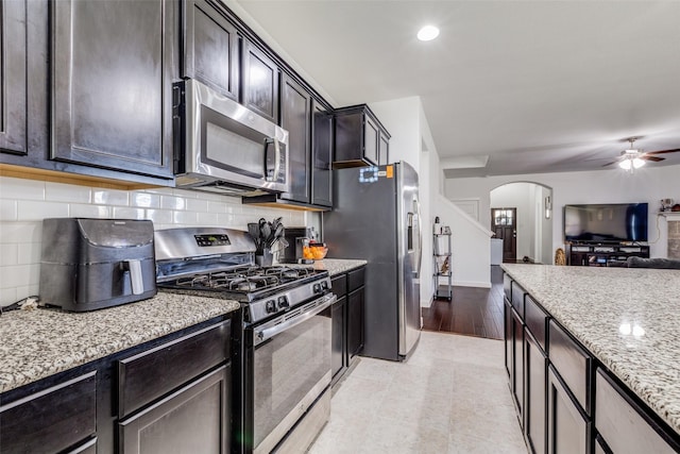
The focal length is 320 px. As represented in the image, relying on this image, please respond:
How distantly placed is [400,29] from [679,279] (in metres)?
2.41

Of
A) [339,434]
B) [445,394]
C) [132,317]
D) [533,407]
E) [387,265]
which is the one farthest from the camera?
[387,265]

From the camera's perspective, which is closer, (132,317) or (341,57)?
(132,317)

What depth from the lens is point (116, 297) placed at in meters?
1.18

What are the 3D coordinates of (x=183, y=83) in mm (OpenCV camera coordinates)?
(-704, -645, 1445)

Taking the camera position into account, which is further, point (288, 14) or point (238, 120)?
point (288, 14)

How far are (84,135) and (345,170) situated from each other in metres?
2.09

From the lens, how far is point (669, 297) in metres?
1.37

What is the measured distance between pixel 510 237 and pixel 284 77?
11.8 m

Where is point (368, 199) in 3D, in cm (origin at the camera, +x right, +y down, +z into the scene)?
(25, -25, 286)

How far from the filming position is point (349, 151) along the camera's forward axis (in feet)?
10.0

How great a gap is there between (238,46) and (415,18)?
1.31 metres

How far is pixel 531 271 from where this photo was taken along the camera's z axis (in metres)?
2.12

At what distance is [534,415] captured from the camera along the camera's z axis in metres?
1.48

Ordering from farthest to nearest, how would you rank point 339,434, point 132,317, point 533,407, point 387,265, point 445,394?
point 387,265, point 445,394, point 339,434, point 533,407, point 132,317

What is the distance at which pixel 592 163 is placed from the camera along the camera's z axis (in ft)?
23.0

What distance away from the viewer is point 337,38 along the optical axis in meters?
2.55

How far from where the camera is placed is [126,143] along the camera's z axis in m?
1.24

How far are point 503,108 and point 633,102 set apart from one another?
1.43 metres

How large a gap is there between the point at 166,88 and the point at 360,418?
2.07 metres

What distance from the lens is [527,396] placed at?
1.63 m

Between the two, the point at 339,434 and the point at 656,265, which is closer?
the point at 339,434

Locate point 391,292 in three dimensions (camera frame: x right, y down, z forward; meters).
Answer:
(0.45, 0.57, 2.78)
